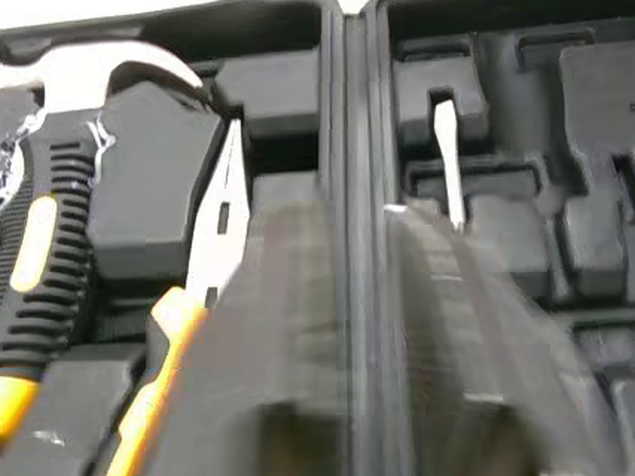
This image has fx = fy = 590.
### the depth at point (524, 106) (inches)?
7.9

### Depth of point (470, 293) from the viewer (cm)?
7.0

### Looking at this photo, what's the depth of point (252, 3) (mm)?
210

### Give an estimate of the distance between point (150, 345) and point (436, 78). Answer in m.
0.129

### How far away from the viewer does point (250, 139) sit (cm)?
19.0

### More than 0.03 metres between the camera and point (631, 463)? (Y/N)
Y

